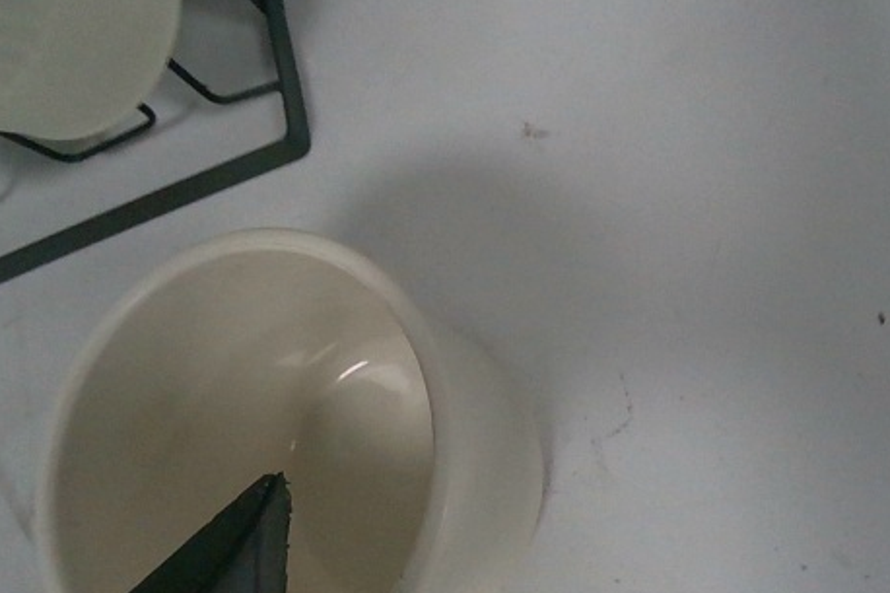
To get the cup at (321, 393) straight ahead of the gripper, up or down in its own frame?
down

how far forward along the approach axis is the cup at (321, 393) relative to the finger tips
~12.3 cm

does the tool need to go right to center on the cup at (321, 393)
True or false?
false

